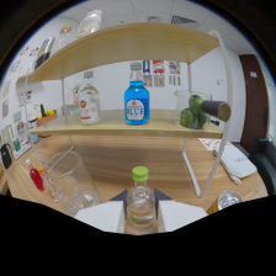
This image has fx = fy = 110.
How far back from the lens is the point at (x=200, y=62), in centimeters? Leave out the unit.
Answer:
138.2
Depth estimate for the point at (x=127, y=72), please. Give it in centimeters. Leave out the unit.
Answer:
168.1
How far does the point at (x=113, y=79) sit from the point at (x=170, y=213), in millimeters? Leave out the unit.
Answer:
2114
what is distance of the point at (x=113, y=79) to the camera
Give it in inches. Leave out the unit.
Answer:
69.4
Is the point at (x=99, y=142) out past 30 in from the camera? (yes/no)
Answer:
no
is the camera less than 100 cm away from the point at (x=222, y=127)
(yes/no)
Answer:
no
